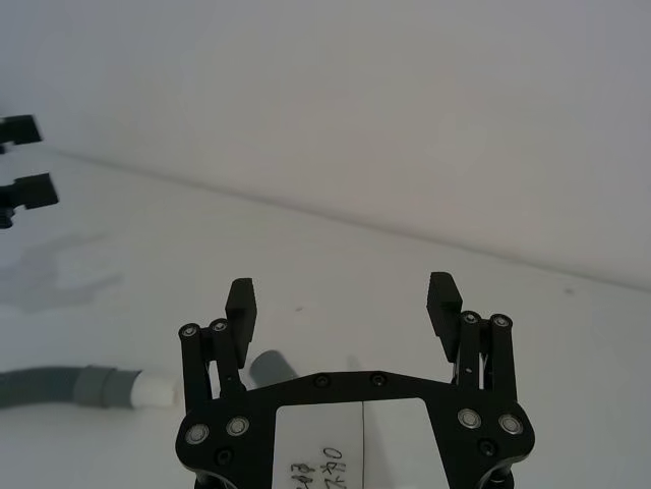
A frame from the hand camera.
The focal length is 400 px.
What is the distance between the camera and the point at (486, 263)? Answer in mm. The point at (486, 263) sits about 427 millimetres away.
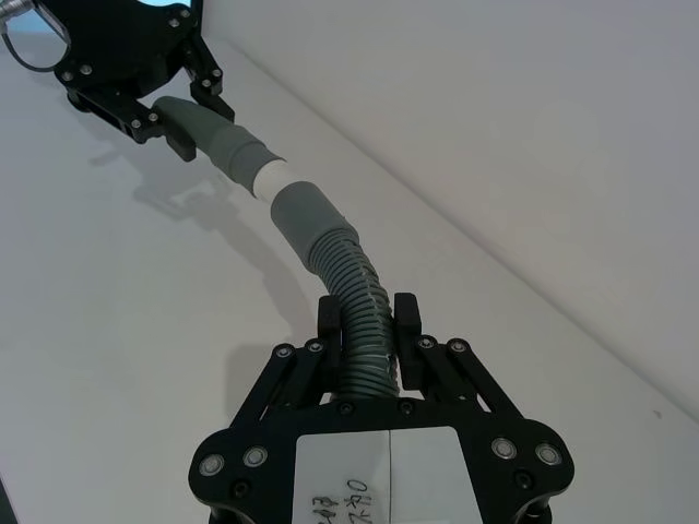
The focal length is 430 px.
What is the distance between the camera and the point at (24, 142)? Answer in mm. The point at (24, 142) sits about 437 millimetres away.
